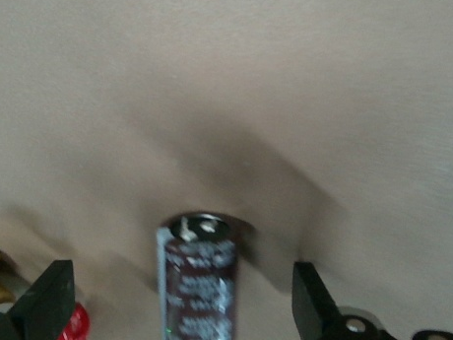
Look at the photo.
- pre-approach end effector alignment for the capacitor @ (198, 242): Right by 1 cm; up by 3 cm
